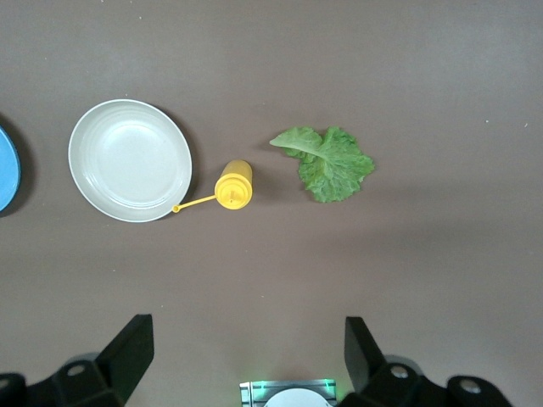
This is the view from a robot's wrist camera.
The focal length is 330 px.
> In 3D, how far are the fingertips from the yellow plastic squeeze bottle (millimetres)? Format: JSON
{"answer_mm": 262}
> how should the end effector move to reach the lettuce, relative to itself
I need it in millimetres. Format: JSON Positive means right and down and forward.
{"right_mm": 111, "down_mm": -73, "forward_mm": 379}
